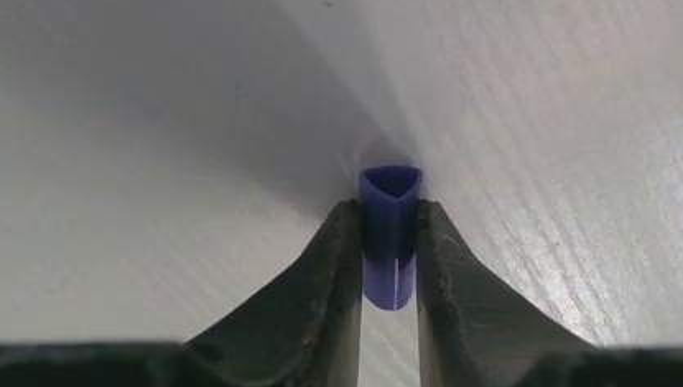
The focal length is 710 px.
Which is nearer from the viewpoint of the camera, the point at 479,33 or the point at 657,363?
the point at 657,363

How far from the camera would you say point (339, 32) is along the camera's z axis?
128mm

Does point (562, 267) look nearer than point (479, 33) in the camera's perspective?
No

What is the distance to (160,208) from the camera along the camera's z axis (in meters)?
0.148

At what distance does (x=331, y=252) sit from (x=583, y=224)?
0.234ft

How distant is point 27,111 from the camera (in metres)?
0.134

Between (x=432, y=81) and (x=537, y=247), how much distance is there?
50mm

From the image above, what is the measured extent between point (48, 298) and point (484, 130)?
0.329 feet

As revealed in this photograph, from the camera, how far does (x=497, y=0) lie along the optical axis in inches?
4.94

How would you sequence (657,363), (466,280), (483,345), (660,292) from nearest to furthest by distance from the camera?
(657,363) → (483,345) → (466,280) → (660,292)

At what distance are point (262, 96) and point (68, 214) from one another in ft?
0.157

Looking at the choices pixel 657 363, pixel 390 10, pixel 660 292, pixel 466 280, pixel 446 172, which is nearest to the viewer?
pixel 657 363

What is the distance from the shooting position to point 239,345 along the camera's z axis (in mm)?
78

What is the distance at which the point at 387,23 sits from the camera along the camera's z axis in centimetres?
12.7

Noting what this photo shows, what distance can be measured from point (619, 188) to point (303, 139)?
70mm

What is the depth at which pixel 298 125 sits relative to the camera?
0.139 m

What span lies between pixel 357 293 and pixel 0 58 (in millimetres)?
75

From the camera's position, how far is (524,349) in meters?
0.075

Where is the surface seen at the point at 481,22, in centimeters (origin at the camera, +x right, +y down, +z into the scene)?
(2.6, -3.2, 12.8)

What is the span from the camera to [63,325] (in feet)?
0.542

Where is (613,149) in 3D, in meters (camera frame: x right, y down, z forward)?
(0.058, -0.009, 0.145)

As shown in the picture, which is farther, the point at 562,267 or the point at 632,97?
the point at 562,267

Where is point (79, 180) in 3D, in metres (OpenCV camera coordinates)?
(-0.051, -0.003, 0.144)
